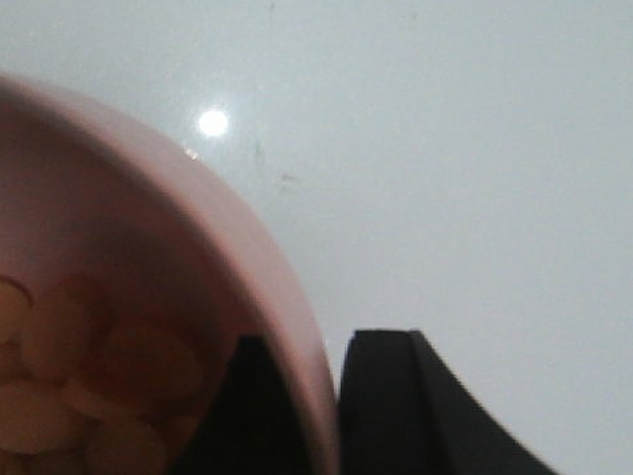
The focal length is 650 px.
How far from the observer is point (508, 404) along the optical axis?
0.333 metres

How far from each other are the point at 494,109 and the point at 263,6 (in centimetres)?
15.2

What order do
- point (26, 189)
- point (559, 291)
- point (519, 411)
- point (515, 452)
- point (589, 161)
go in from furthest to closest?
point (589, 161)
point (559, 291)
point (519, 411)
point (26, 189)
point (515, 452)

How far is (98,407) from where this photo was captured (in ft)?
0.513

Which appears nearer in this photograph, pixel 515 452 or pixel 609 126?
pixel 515 452

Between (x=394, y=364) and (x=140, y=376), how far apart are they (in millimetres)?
74

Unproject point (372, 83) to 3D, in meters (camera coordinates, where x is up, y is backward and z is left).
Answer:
(0.091, -0.384, -0.033)

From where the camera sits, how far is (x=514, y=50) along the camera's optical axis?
1.356 ft

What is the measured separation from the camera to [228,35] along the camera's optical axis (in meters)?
0.376

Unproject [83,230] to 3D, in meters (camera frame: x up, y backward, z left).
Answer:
(0.002, -0.152, 0.053)

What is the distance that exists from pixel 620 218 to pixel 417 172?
0.124 m

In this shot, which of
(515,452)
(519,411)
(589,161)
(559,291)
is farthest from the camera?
(589,161)

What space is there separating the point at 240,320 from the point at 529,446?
23.1 centimetres

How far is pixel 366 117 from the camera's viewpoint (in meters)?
0.375

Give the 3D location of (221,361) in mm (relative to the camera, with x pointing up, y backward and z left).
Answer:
(-29, -155, 22)

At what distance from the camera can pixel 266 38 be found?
1.248 feet

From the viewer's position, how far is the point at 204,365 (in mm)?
157

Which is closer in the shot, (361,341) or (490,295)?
(361,341)

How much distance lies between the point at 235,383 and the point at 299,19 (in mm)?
321

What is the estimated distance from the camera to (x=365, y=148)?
0.368m

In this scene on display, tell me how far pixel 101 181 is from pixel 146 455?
0.209 feet

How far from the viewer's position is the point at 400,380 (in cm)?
10.5

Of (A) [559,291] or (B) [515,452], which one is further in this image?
(A) [559,291]
